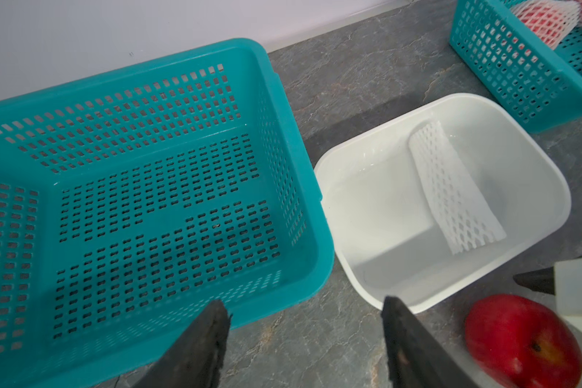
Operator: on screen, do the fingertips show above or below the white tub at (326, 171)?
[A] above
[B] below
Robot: B
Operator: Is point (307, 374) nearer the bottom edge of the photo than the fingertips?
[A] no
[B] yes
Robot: B
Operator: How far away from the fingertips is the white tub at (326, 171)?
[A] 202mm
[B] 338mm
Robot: A
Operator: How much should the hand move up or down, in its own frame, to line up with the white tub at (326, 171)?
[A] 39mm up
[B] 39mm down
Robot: B
